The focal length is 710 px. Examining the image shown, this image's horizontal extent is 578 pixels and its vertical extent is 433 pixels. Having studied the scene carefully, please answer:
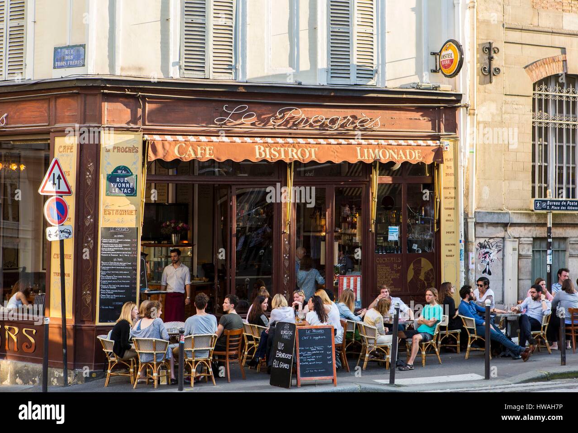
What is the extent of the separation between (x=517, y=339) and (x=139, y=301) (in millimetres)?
7919

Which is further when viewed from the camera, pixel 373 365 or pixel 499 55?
pixel 499 55

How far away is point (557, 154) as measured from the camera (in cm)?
1636

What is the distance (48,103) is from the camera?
42.8 feet

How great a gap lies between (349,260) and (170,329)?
4.15m

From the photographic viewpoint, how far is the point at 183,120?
1331 cm

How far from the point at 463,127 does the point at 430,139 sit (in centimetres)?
90

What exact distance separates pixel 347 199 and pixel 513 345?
4.25 metres

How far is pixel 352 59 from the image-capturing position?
46.8 feet

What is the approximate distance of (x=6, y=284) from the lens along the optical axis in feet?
46.7

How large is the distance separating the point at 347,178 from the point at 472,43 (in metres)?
4.12

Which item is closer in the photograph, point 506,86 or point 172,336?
point 172,336

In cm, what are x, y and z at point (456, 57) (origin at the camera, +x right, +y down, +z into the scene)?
(331, -315, 1405)

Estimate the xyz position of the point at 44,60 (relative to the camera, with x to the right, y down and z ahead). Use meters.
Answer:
(-4.55, -2.90, 13.21)

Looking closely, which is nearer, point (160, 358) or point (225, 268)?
point (160, 358)

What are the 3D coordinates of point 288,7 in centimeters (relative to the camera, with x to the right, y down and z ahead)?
(-2, -411, 1395)

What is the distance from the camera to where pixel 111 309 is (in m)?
12.7

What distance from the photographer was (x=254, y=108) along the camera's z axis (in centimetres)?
1368

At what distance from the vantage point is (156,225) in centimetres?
1545

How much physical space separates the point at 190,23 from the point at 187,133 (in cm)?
215

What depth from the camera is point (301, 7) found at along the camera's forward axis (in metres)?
14.0
